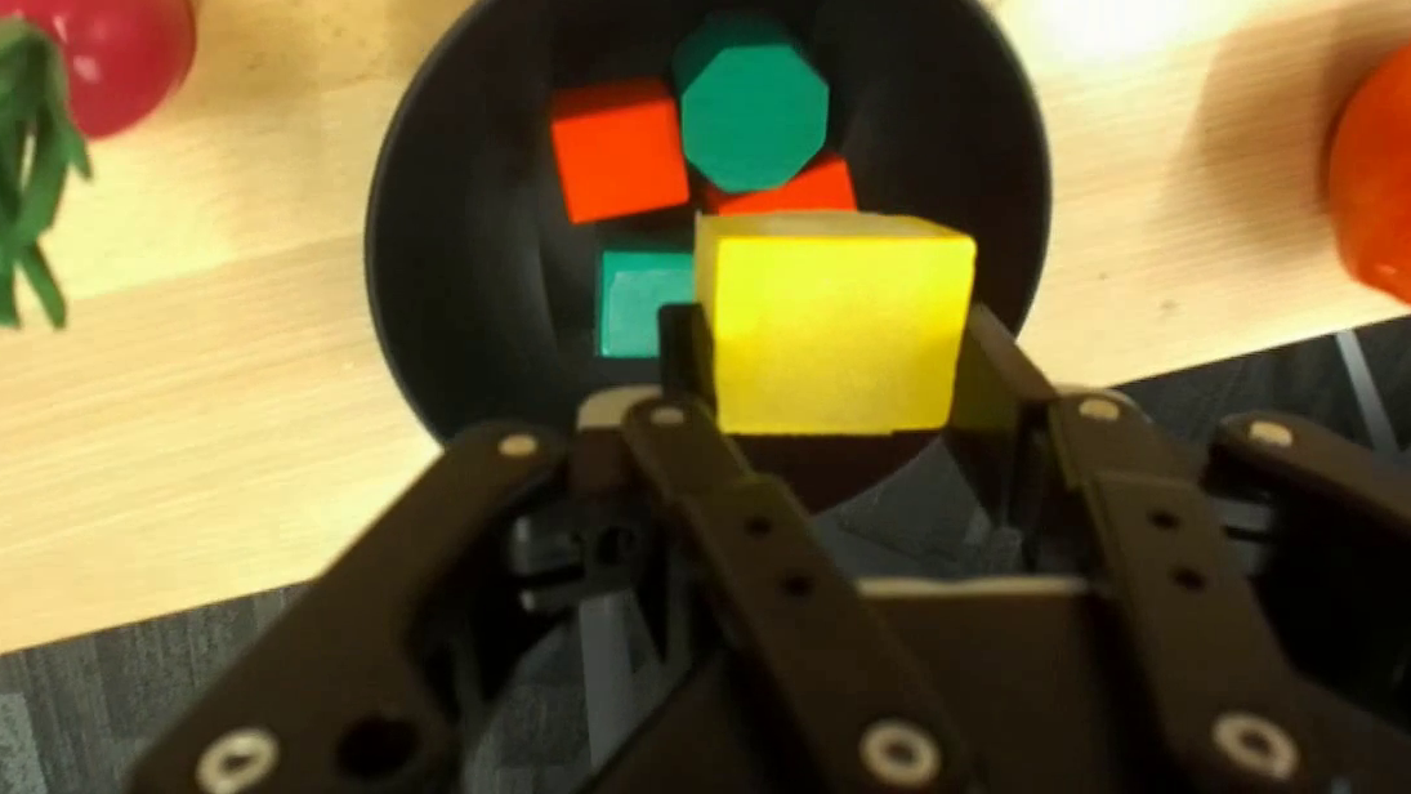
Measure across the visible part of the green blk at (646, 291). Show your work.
Real size ≈ 3.3 cm
Edges: (646, 250), (646, 358)
Apparent size = 358 - 250 = 108 px
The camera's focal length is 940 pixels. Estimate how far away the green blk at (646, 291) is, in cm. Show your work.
Depth = focal length * real size / apparent size = 940 * 3.3 / 108 = 28.7 cm
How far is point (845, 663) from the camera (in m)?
0.073
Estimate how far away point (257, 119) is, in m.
0.264
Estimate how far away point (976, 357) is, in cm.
15.1
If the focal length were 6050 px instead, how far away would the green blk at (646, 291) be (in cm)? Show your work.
Depth = focal length * real size / apparent size = 6050 * 3.3 / 108 = 184.9 cm
